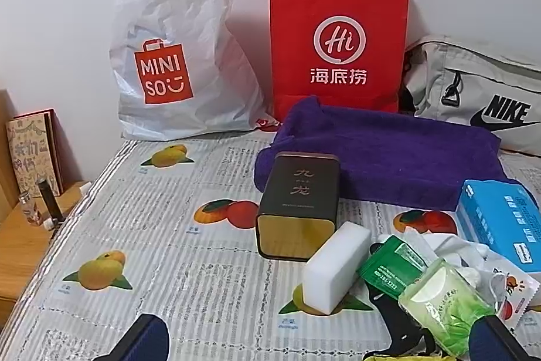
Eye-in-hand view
From where the camera stands, is the white sponge block or the red bag closer?
white sponge block

wondering how long the white sponge block is
(in millimeters) Just the number.
91

